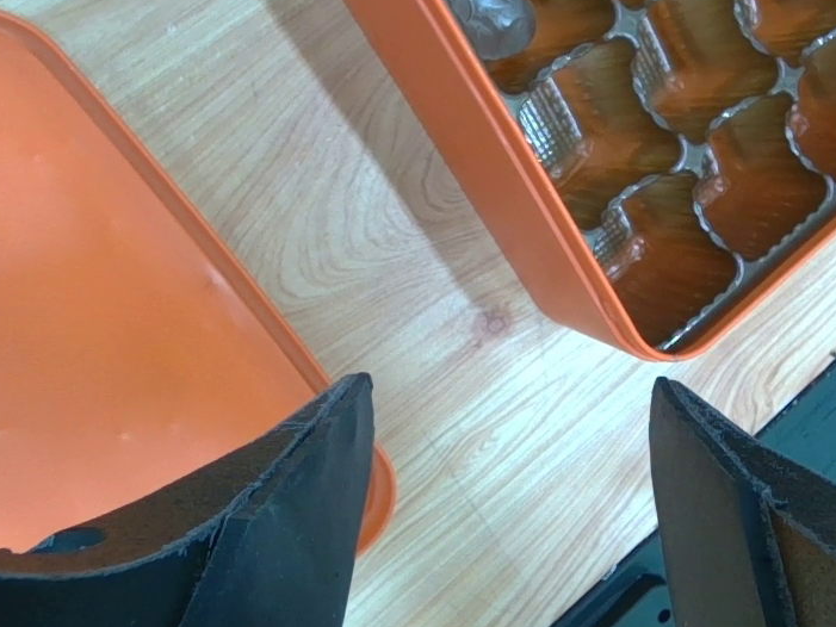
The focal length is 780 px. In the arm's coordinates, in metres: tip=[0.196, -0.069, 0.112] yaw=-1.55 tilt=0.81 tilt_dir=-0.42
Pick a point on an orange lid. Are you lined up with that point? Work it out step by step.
Orange lid: pixel (19, 346)
Going straight down, the gripper lands at: (375, 313)
Offset right in the image ≈ -0.097 m
Offset up in the image ≈ -0.002 m
Image right, in the arm's axes = (cos(yaw), sin(yaw)) = (cos(-1.55), sin(-1.55)) = (0.021, -1.000)
Image up, in the arm's axes = (-sin(yaw), cos(yaw)) = (1.000, 0.021)
Move = offset right * image right + offset up * image up = -0.097 * (0.021, -1.000) + (-0.002) * (1.000, 0.021) = (-0.004, 0.097) m
Target = tip + move = (0.196, -0.069) + (-0.004, 0.097) = (0.192, 0.028) m
Distance to move = sqrt((-0.004)^2 + 0.097^2) = 0.097 m
Lined up (within 0.02 m)? 0.097 >= 0.02, so no
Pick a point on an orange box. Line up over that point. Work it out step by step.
Orange box: pixel (745, 119)
Going straight down, the gripper lands at: (375, 313)
Offset right in the image ≈ 0.114 m
Offset up in the image ≈ 0.063 m
Image right, in the arm's axes = (cos(yaw), sin(yaw)) = (cos(-1.55), sin(-1.55)) = (0.021, -1.000)
Image up, in the arm's axes = (-sin(yaw), cos(yaw)) = (1.000, 0.021)
Move = offset right * image right + offset up * image up = 0.114 * (0.021, -1.000) + 0.063 * (1.000, 0.021) = (0.065, -0.113) m
Target = tip + move = (0.196, -0.069) + (0.065, -0.113) = (0.261, -0.182) m
Distance to move = sqrt(0.065^2 + (-0.113)^2) = 0.130 m
Lined up to begin with (within 0.02 m)? 0.130 >= 0.02, so no
